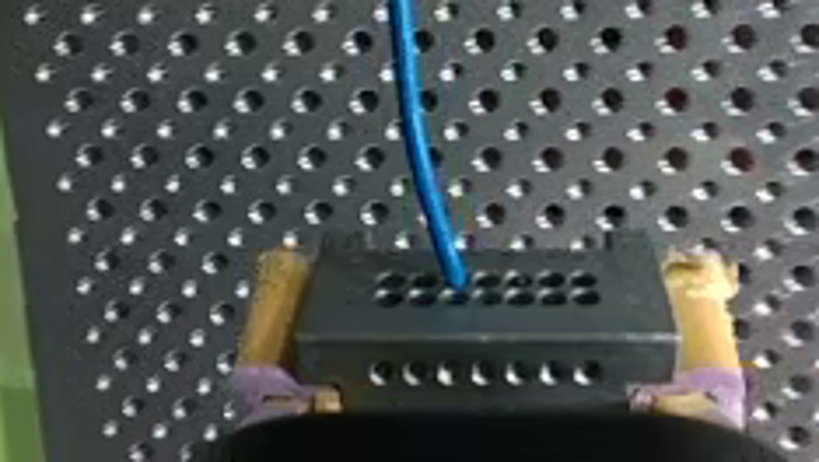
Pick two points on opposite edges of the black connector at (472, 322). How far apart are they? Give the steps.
True size ≈ 4.3 cm
Edge pixels: (288, 325), (673, 320)
Size in the image = √((673 - 288)² + (325 - 320)²) = 385 px
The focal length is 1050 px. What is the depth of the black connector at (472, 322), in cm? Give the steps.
Distance = focal length · true size / size in the image = 1050 · 4.3 / 385 = 11.7 cm
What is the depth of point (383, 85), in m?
0.344
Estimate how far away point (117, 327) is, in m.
0.389
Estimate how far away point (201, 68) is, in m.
0.351
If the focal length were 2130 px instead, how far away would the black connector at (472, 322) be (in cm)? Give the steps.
Distance = focal length · true size / size in the image = 2130 · 4.3 / 385 = 23.8 cm
